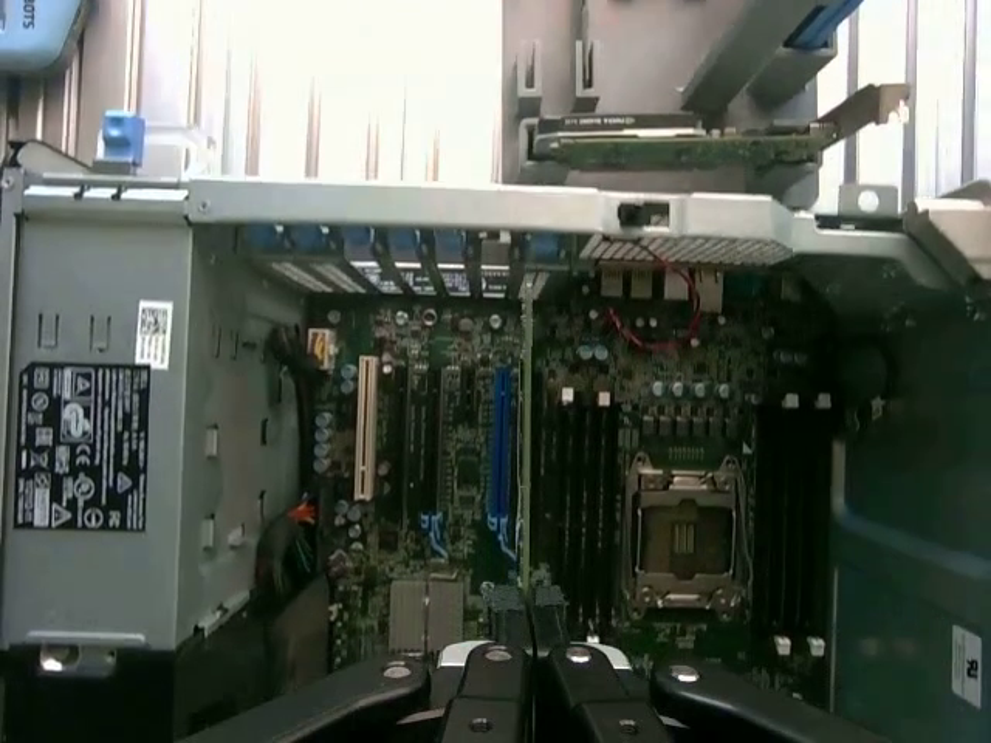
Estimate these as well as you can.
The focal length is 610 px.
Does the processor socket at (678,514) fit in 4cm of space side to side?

no

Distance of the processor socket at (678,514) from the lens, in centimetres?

37.4

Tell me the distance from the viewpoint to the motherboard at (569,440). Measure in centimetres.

37.5

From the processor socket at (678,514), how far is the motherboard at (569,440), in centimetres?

8.2

